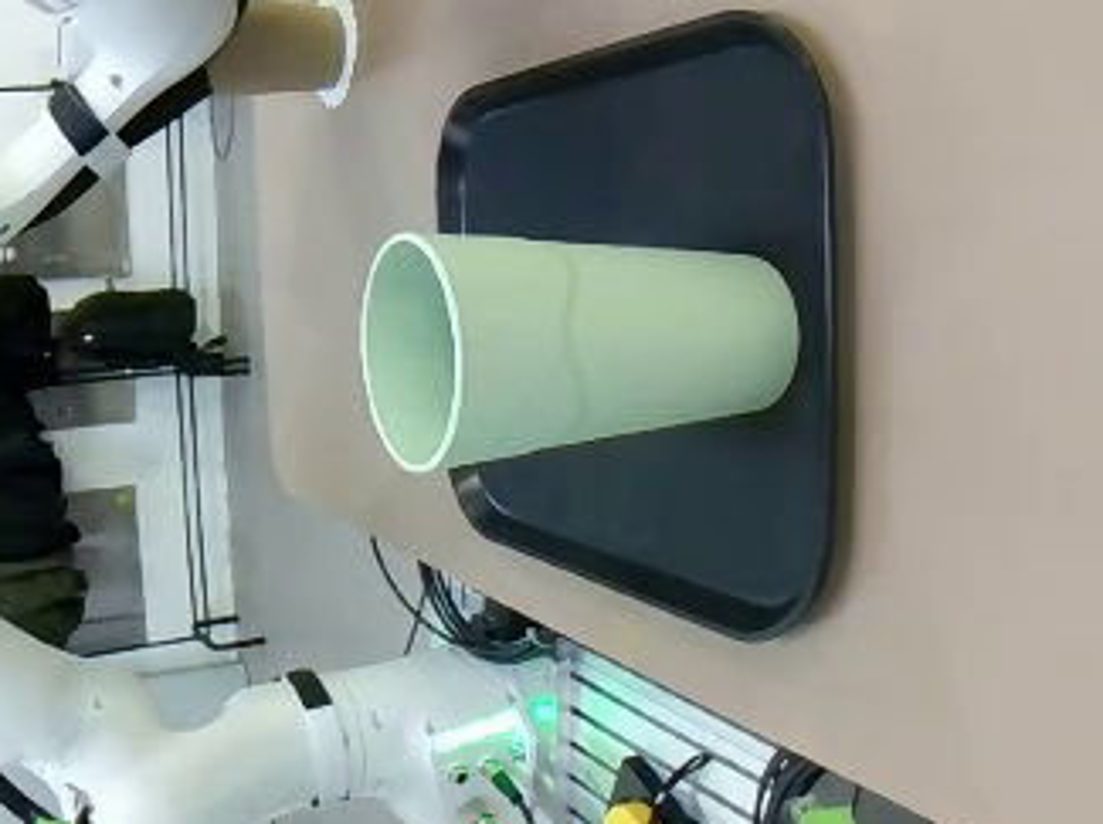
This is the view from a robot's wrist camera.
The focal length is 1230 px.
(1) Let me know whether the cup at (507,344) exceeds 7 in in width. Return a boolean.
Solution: false
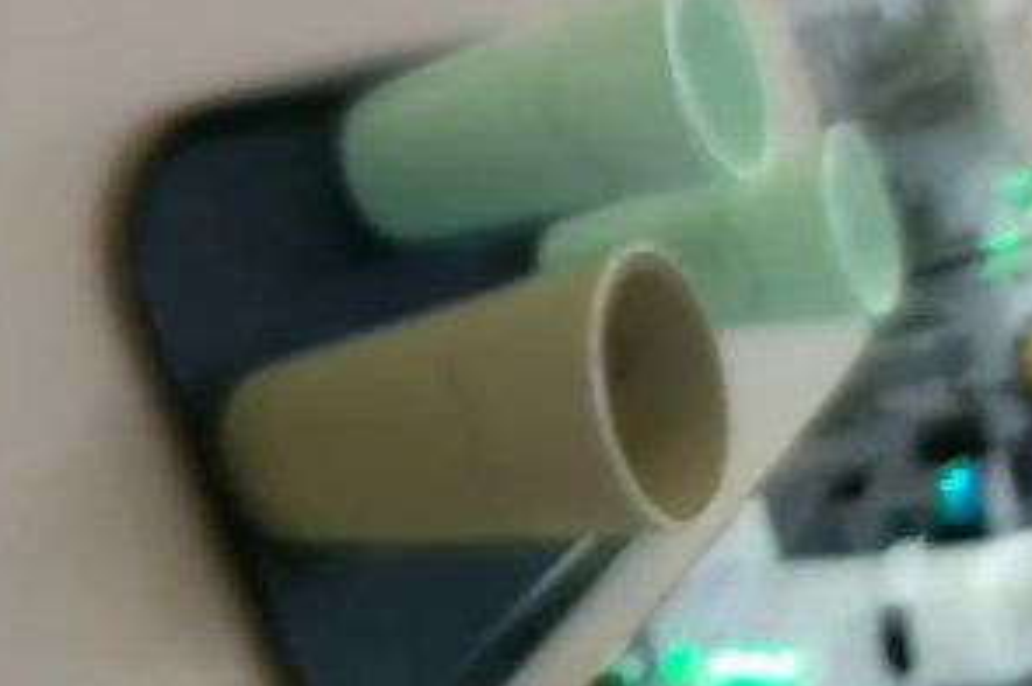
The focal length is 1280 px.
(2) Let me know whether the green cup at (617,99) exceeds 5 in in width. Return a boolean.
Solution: false
